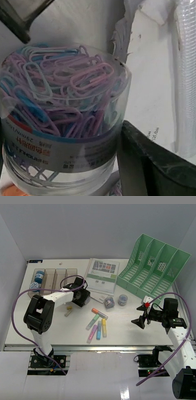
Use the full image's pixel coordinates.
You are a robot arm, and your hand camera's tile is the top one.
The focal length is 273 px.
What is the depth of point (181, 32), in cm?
14.4
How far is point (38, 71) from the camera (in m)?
0.116
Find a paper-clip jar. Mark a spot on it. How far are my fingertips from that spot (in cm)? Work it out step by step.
Where the fingertips would meet: pixel (60, 122), depth ≈ 14.9 cm
Paper-clip jar: pixel (62, 100), depth ≈ 10.3 cm
Forward = object depth - fingertip depth = 10.3 - 14.9 = -4.6 cm
Right of the fingertips ≈ 0.2 cm
Down from the fingertips ≈ -1.4 cm
Distance = sqrt(forward^2 + right^2 + down^2) = sqrt((-4.6)^2 + 0.2^2 + (-1.4)^2) = 4.8 cm
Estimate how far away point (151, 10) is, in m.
0.127
